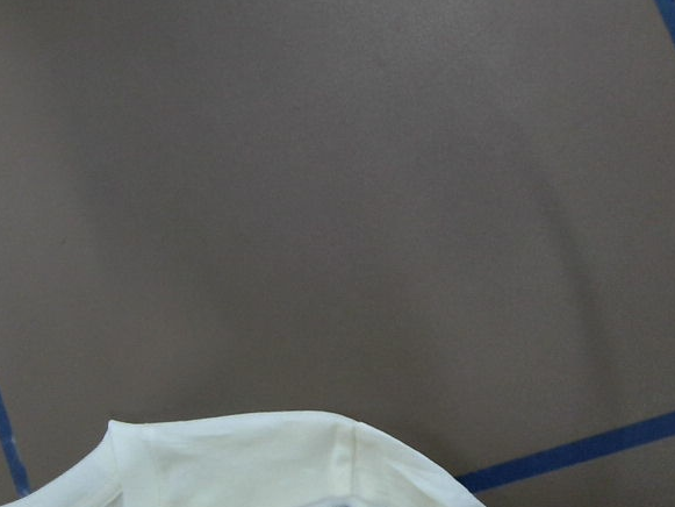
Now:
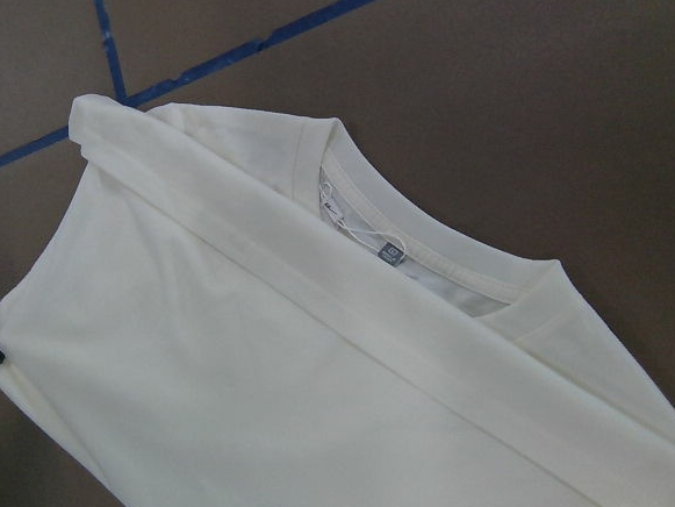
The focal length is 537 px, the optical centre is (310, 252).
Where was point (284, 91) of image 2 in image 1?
out of view
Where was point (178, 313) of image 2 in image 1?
out of view
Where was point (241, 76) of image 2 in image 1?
out of view
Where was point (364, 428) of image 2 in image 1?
out of view
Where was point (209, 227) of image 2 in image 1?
out of view
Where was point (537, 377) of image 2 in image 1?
out of view
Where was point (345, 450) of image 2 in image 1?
out of view
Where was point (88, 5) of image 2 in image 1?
out of view
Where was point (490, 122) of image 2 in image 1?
out of view
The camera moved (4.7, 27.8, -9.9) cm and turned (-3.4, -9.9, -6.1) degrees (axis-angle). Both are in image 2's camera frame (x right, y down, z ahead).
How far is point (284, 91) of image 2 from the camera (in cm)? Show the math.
Same point in image 1: out of view, so can't triangulate
Estimated depth: about 37.2 cm
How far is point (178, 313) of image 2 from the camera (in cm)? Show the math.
Same point in image 1: out of view, so can't triangulate
Estimated depth: about 39.1 cm
